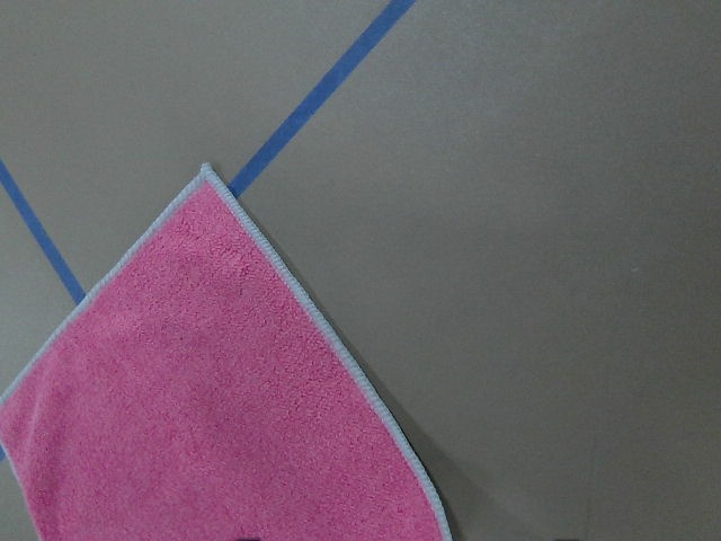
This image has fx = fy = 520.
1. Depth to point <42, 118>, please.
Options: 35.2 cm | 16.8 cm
35.2 cm
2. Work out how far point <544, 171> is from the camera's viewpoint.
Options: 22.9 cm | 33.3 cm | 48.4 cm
22.9 cm
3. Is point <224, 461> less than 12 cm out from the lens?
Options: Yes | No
No
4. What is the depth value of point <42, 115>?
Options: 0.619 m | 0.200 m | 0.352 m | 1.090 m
0.352 m
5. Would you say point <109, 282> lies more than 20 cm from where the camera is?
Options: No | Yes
Yes
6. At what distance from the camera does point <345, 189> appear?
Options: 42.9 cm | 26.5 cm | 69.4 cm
26.5 cm
